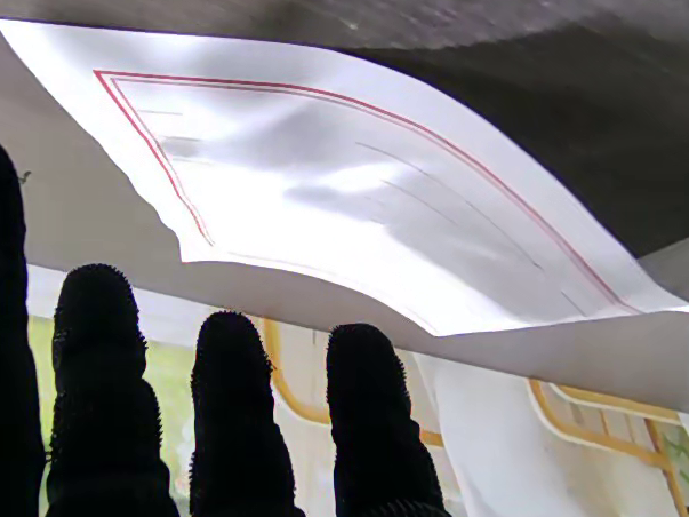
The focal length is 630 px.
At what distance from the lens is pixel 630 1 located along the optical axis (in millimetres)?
102

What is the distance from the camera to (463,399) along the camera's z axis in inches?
23.57

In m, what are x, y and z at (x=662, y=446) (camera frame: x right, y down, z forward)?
(0.316, 0.190, 0.729)

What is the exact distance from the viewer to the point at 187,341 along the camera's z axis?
0.46 m

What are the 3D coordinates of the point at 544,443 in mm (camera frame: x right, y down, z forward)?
(177, 168, 636)

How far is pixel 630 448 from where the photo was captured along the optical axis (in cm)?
69.9

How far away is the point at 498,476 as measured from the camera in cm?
59.2

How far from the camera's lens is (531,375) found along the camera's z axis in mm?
641

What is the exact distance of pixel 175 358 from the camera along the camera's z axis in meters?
0.45

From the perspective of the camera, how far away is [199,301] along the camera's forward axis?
45.8 cm

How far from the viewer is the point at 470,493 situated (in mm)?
570
